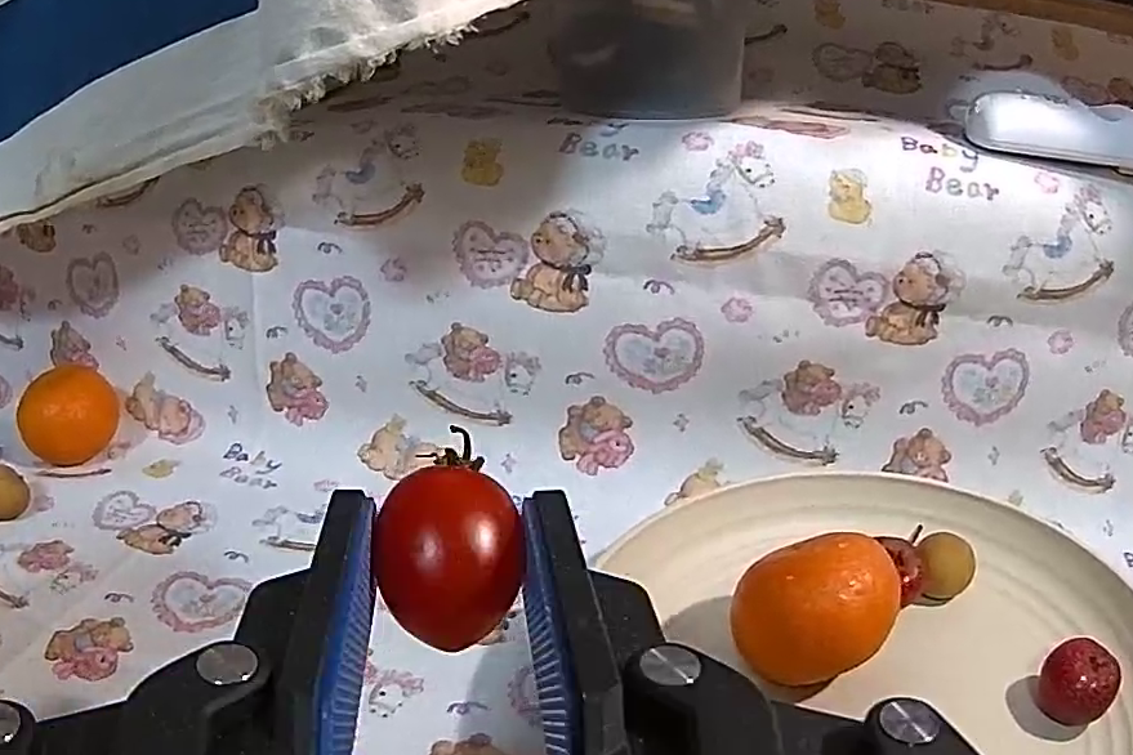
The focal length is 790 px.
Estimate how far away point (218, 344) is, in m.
0.35
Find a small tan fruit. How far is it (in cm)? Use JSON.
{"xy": [3, 495], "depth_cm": 28.9}
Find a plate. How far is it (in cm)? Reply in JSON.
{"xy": [1070, 599], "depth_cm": 19.1}
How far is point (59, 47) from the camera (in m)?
0.28
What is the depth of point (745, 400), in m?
0.28
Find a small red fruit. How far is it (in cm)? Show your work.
Pixel: (447, 530)
Edge pixels: (393, 485), (509, 607)
Span in pixels = √((509 − 393)² + (607 − 485)²) = 168 px
Physical span ≈ 2.6 cm
Distance = focal length × physical span / span in pixels = 790 × 2.6 / 168 = 12.2 cm
